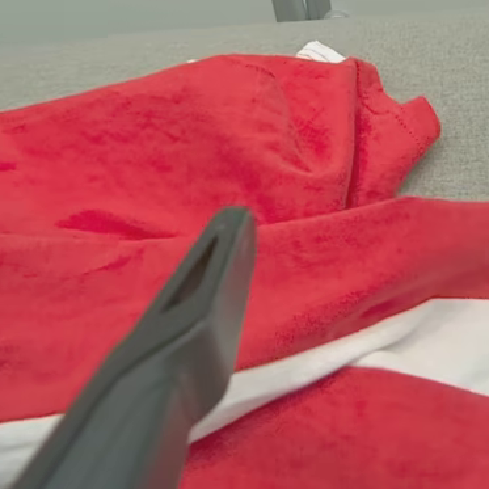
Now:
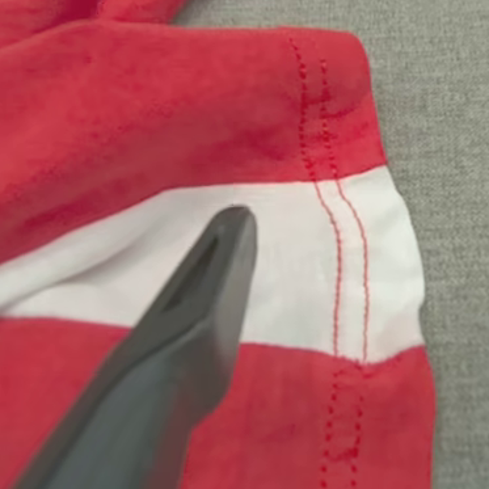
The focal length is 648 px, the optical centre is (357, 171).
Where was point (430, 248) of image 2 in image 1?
out of view
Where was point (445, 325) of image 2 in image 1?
out of view
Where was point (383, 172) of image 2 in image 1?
out of view
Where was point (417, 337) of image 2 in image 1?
out of view
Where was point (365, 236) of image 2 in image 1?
out of view
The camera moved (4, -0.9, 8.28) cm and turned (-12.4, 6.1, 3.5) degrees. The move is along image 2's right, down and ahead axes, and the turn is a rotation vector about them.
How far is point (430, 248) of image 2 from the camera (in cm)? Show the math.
In image 1: out of view, so can't triangulate
Estimated depth ≈ 13.7 cm
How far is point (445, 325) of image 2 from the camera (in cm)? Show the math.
In image 1: out of view, so can't triangulate
Estimated depth ≈ 12.6 cm
